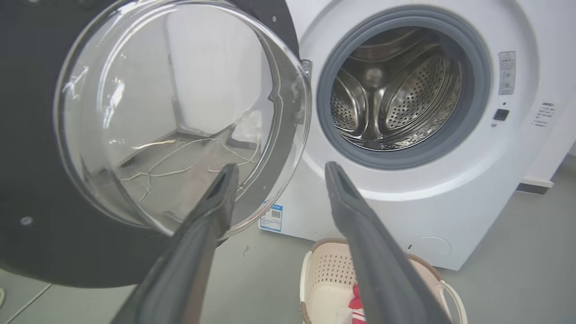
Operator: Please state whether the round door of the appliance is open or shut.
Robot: The round door is open.
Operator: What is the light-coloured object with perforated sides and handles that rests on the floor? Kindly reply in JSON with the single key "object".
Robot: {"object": "basket"}
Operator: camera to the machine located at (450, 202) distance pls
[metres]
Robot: 0.525 metres
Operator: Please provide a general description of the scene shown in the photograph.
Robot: A white front-loading washing machine stands on a grey floor, with its metal drum visible. A light-coloured basket containing something red sits on the floor in front of it. Two dark gripper fingers extend into the view from the bottom edge.
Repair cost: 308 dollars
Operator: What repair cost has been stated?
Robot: 308 dollars
